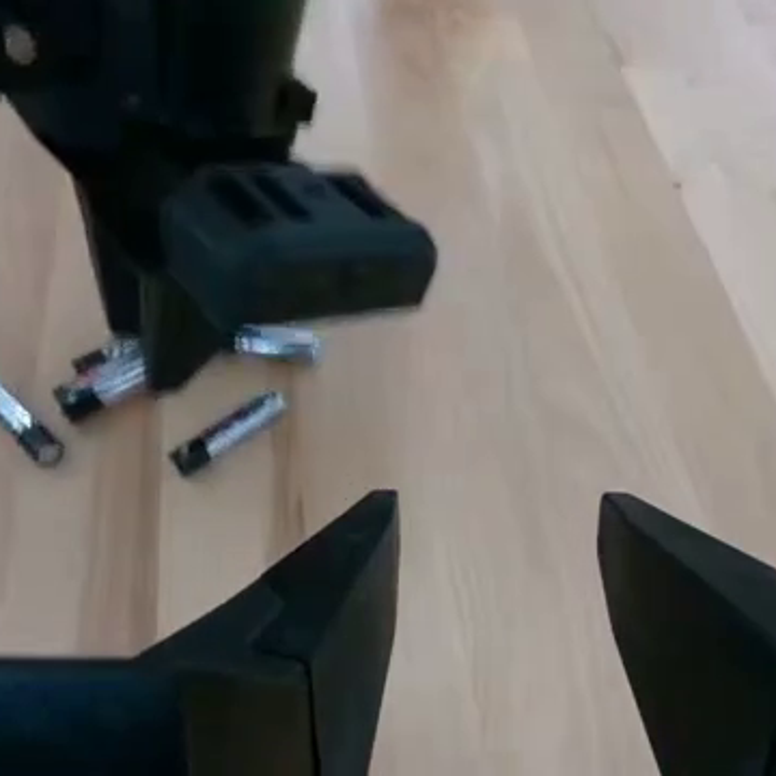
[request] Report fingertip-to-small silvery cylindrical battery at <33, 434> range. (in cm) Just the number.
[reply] 19
